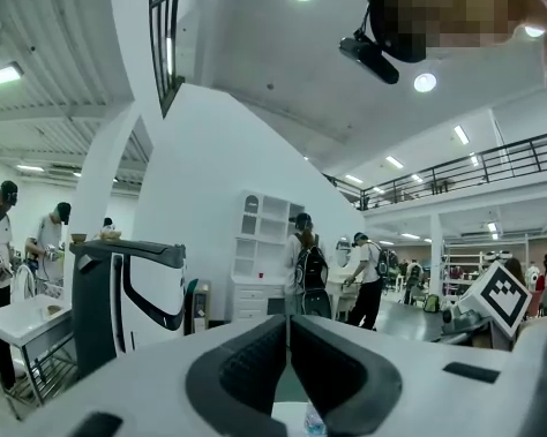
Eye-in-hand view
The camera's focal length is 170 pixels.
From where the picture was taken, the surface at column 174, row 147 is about 220.1 centimeters away.
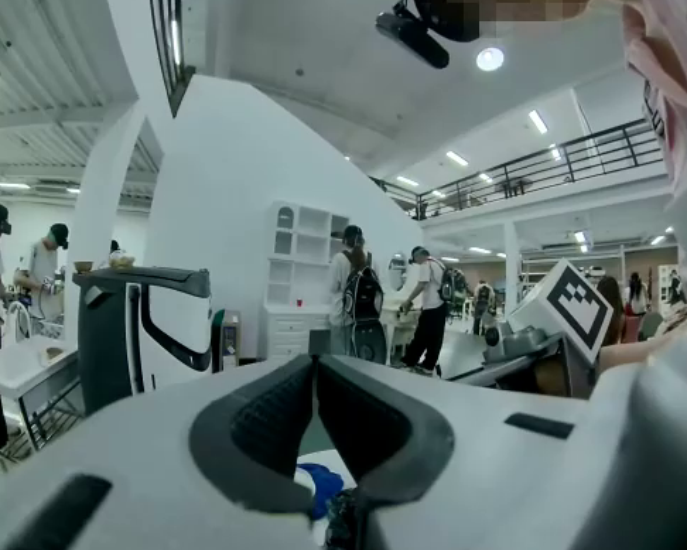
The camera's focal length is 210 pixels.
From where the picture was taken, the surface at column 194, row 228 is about 184.1 centimeters away.
